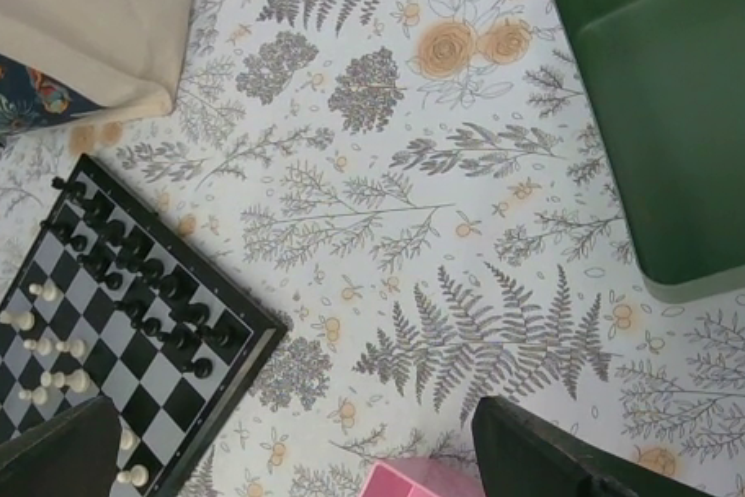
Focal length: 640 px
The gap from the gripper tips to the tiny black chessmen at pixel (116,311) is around 41.4 cm.
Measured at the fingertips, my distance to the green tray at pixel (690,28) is 35.0 cm.
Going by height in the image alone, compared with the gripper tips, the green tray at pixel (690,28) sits higher.
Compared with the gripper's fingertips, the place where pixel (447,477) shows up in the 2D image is lower.
